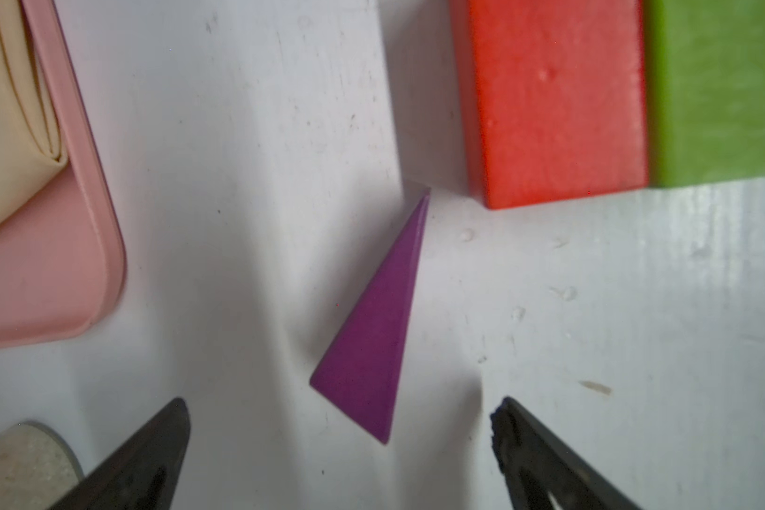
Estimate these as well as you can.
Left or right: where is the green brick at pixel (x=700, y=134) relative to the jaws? Right
